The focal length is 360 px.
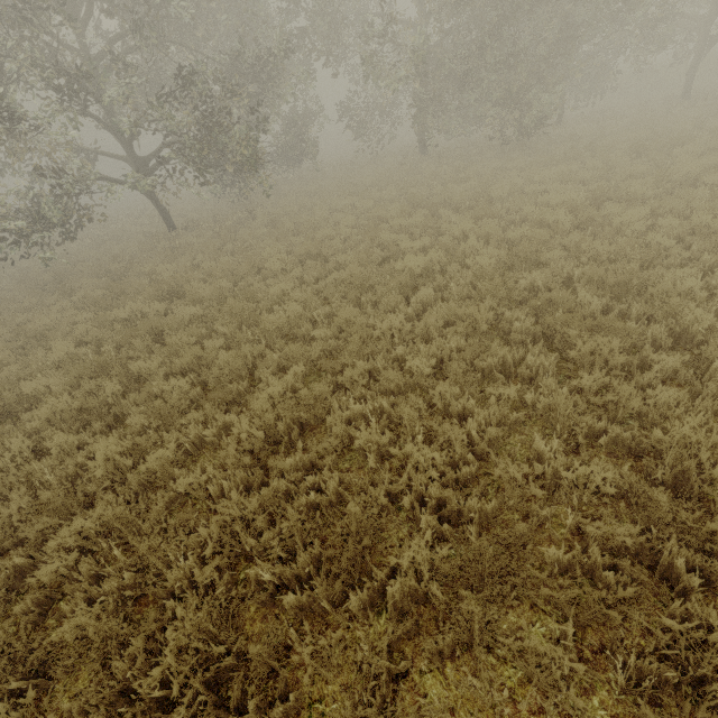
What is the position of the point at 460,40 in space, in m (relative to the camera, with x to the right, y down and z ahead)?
(4.42, -13.84, 15.62)

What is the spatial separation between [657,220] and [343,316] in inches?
274

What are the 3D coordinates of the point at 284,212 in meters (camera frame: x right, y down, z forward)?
(-3.26, -6.40, 15.70)

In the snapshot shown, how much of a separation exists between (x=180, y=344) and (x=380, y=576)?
5819mm

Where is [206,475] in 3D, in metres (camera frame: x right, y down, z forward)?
(-1.87, 1.43, 4.41)

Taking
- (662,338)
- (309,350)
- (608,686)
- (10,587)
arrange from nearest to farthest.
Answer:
1. (608,686)
2. (10,587)
3. (662,338)
4. (309,350)

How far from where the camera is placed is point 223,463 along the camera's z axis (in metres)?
4.74

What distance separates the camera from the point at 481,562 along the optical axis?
315 cm

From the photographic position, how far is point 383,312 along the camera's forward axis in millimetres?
6402

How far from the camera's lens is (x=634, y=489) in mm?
3232

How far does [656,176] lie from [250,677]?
12900 mm

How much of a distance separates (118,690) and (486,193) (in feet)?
43.1

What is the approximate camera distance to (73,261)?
625 inches

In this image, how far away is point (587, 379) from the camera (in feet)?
14.0

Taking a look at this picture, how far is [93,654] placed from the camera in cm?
293

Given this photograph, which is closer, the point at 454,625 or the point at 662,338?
the point at 454,625

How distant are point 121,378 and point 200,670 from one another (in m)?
5.08

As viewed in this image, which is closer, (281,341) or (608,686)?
(608,686)

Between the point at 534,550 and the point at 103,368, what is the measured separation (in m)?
7.46

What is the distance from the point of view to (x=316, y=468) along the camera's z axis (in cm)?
445

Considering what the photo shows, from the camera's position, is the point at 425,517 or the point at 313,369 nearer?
the point at 425,517

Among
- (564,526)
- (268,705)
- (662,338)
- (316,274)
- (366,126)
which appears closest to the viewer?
(268,705)

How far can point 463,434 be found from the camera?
12.5 feet
